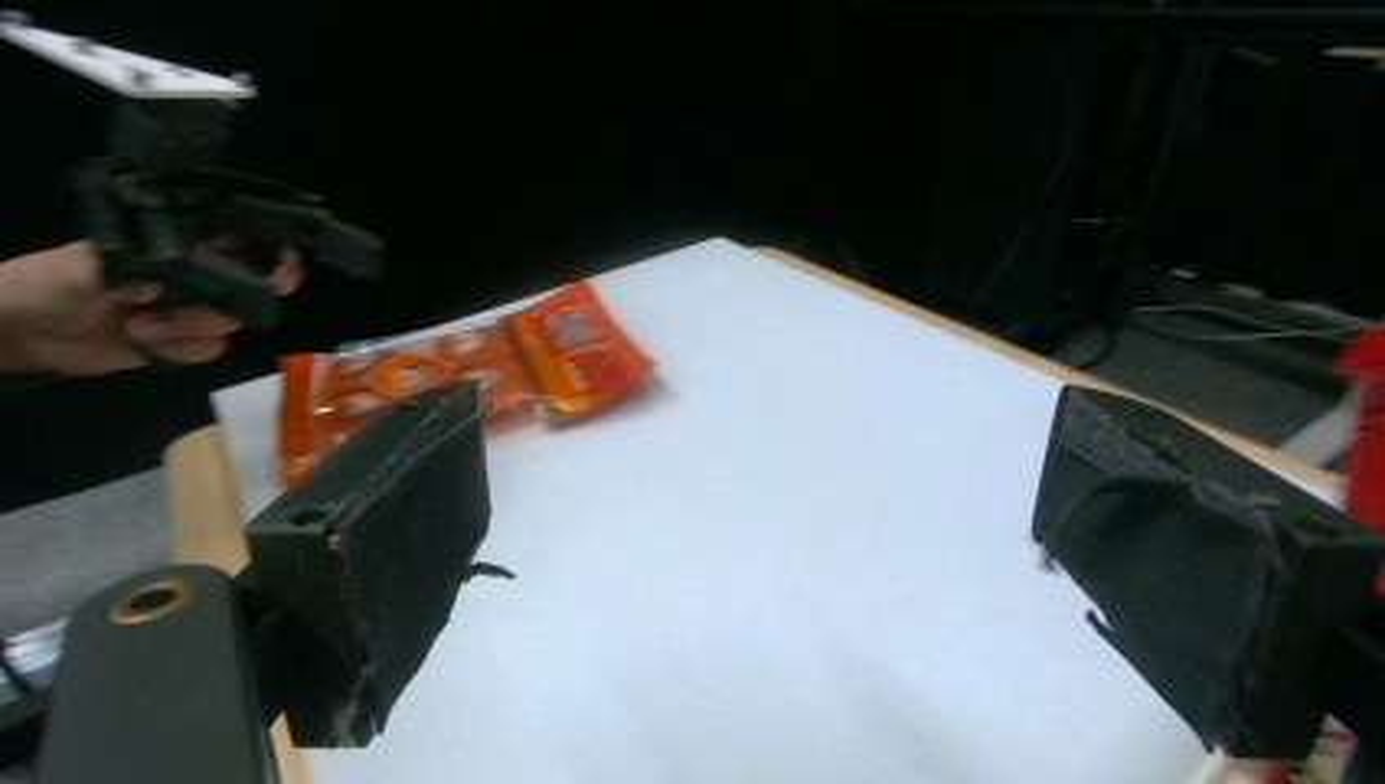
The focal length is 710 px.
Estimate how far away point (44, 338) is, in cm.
37.8
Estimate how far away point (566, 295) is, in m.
0.64
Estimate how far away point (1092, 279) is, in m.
1.74
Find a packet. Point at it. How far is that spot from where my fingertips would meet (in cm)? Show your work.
Where the fingertips would meet: at (747, 432), depth ≈ 11.2 cm
Packet: at (556, 364), depth ≈ 54.3 cm
Forward = object depth - fingertip depth = 54.3 - 11.2 = 43.1 cm
Right of the fingertips ≈ -11.1 cm
Down from the fingertips ≈ -2.7 cm
Distance = sqrt(forward^2 + right^2 + down^2) = sqrt(43.1^2 + (-11.1)^2 + (-2.7)^2) = 44.6 cm
